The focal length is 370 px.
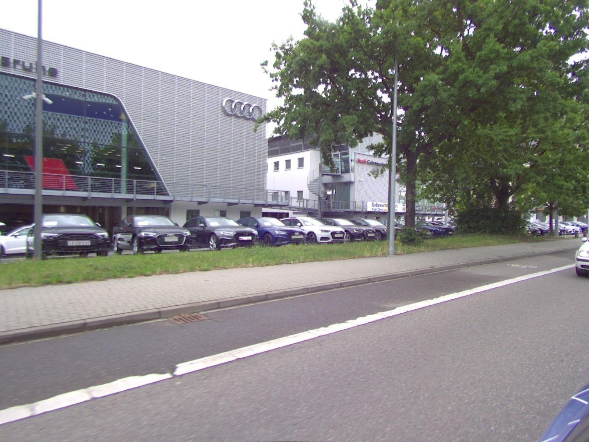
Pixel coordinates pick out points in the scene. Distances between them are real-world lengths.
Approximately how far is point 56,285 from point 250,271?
3.93 metres

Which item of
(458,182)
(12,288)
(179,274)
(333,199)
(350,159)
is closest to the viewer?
(12,288)

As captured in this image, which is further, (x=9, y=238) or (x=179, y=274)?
(x=9, y=238)

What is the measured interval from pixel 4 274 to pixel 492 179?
1027 inches

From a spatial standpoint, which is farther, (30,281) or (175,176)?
(175,176)

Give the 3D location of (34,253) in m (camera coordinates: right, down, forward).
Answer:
(-6.54, 0.78, 9.13)

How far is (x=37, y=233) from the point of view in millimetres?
9204

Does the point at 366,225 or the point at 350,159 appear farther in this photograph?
the point at 350,159

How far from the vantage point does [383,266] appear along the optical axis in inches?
406

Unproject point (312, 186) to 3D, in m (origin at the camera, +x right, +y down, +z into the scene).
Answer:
(1.96, -3.63, 40.33)

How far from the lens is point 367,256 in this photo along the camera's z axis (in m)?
12.3

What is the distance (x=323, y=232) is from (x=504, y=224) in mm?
15146

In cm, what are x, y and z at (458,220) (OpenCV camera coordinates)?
(1183, -6, 2647)

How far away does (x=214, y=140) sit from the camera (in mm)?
30096

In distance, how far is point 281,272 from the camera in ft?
28.6

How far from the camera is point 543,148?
2300 centimetres

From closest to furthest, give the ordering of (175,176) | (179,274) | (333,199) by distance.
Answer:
(179,274), (175,176), (333,199)

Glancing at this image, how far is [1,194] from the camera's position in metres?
21.5

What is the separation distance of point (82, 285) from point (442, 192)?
95.0ft

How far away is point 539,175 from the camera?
62.8 ft

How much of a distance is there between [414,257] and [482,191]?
15.3m

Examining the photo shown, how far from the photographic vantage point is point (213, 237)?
45.1 feet

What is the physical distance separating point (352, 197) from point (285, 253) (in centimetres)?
3153
